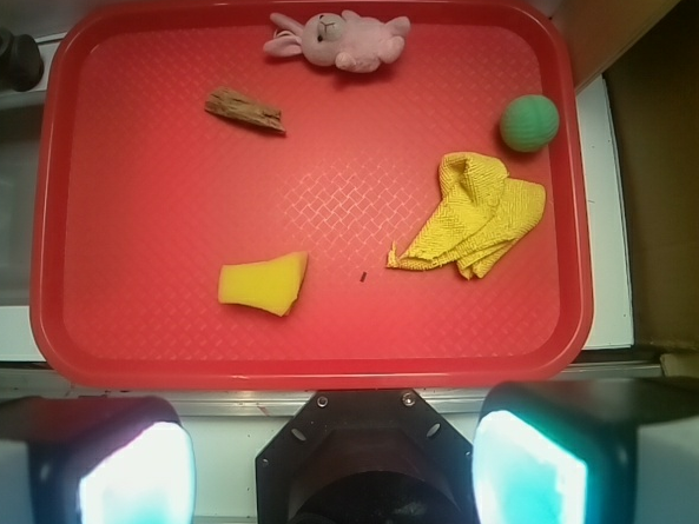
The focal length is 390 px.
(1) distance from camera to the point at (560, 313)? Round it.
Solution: 0.30 m or so.
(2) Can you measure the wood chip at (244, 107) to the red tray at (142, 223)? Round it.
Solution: Looks like 0.12 m.
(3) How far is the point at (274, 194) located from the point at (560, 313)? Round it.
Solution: That's roughly 0.24 m.
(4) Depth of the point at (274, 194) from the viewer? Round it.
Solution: I'd estimate 0.30 m.
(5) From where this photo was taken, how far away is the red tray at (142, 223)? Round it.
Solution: Somewhere near 0.29 m.
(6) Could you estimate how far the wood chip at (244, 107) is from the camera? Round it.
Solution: The wood chip at (244, 107) sits about 0.29 m away.
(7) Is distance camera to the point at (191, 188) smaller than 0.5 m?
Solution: Yes.
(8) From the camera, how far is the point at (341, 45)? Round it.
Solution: Approximately 0.29 m.
